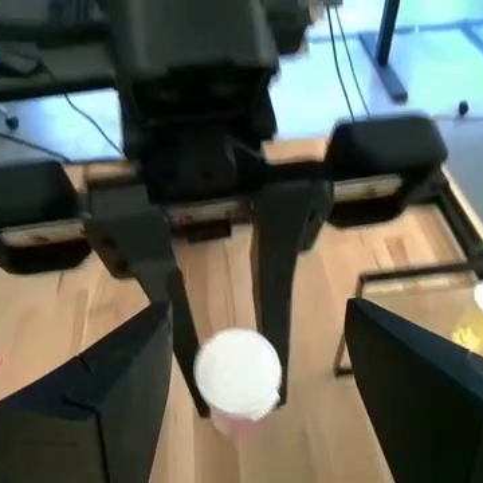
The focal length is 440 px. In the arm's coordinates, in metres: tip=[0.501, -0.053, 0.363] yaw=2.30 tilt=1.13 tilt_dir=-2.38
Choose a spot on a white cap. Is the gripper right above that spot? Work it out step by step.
White cap: at (238, 368)
Spot straight below the gripper: (266, 365)
Gap right in the image: about -0.008 m
Gap up in the image: about 0.000 m
Image right, in the arm's axes = (cos(yaw), sin(yaw)) = (cos(2.30), sin(2.30)) = (-0.666, 0.746)
Image up, in the arm's axes = (-sin(yaw), cos(yaw)) = (-0.746, -0.666)
Move = gap right * image right + gap up * image up = -0.008 * (-0.666, 0.746) + 0.000 * (-0.746, -0.666) = (0.005, -0.006) m
Goal = tip + move = (0.501, -0.053) + (0.005, -0.006) = (0.506, -0.059) m
Length of the move = sqrt(0.005^2 + (-0.006)^2) = 0.008 m
Lined up (within 0.02 m)? 0.008 < 0.02, so yes
